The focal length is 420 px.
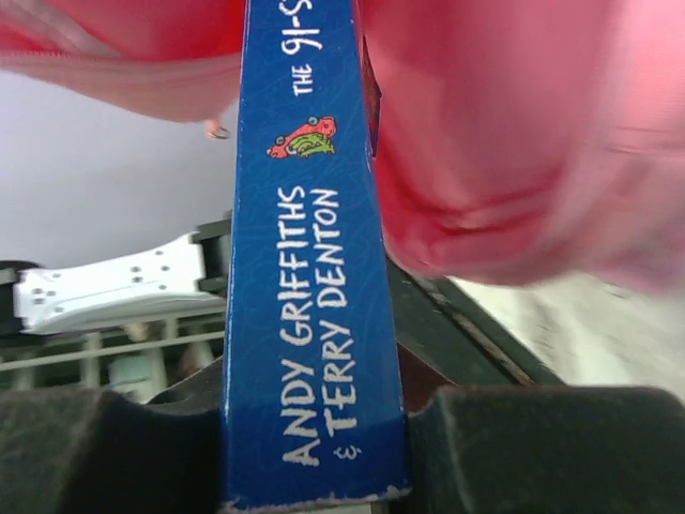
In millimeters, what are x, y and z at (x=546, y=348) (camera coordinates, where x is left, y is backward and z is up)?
(-124, -258, -55)

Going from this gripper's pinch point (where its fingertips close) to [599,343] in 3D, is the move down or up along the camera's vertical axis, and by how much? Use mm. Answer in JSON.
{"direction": "down", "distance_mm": 26}

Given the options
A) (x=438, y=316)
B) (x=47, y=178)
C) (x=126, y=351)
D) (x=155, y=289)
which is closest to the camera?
(x=438, y=316)

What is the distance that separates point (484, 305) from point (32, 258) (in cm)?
63.8

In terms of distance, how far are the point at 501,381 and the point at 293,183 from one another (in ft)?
0.17

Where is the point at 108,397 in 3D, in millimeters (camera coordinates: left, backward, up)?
(41, -71, -24)

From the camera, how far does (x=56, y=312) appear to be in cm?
40.3

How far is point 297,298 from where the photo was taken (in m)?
0.06

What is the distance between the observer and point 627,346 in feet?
0.70

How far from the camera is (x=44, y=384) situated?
2.27 metres

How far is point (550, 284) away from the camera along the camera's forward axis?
25.2cm

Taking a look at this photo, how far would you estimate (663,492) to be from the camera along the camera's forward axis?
43mm

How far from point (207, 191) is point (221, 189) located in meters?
0.02

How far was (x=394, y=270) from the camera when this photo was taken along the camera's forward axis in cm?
39.5

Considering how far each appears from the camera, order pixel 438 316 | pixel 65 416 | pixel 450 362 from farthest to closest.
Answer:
pixel 438 316, pixel 450 362, pixel 65 416

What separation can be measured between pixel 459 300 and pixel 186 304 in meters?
0.26

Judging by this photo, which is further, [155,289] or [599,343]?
[155,289]

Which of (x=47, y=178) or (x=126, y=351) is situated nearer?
(x=47, y=178)

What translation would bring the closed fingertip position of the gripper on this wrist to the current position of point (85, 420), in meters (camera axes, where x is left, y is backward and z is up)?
(0.036, 0.083, -0.006)

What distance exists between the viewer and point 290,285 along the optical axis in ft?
0.20

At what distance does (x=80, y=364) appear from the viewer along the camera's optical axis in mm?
2308

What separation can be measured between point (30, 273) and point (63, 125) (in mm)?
235

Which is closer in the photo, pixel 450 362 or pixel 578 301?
pixel 450 362

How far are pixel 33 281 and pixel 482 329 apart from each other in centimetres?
42.6

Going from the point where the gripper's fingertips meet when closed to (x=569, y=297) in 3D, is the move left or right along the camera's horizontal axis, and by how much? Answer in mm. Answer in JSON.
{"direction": "right", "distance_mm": 136}

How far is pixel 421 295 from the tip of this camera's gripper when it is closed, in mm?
226

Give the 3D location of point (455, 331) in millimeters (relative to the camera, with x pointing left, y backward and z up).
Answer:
(-30, -113, -19)
